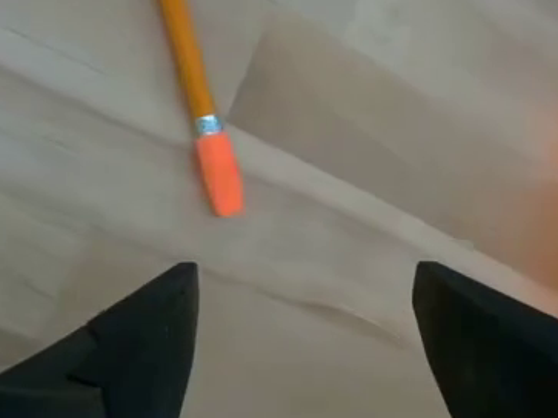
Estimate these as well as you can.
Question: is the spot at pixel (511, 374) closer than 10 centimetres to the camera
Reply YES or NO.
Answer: YES.

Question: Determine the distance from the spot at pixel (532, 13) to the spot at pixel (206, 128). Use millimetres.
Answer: 164 millimetres.

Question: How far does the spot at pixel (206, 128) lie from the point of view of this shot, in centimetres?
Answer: 15.7 centimetres.

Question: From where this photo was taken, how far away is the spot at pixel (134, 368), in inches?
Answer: 2.6 inches.

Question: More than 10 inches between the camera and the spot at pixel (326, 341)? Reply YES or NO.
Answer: NO.

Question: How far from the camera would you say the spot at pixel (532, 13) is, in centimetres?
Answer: 22.5 centimetres.

